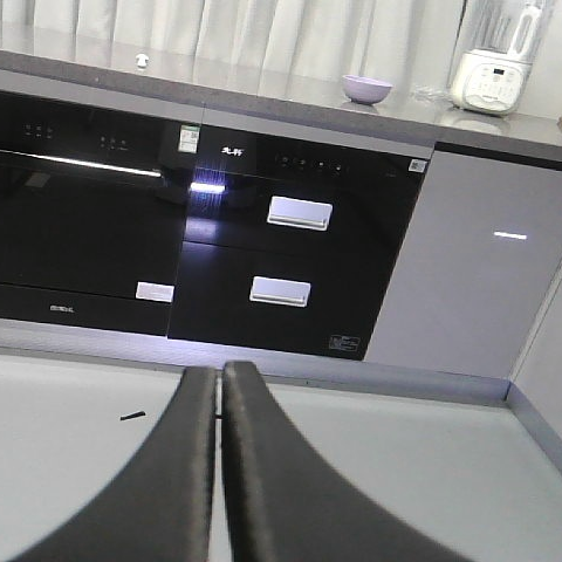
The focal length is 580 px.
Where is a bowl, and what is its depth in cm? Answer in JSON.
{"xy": [364, 90], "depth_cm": 148.8}
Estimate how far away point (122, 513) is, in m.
0.068
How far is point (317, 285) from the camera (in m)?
1.605
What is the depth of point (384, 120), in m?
1.400
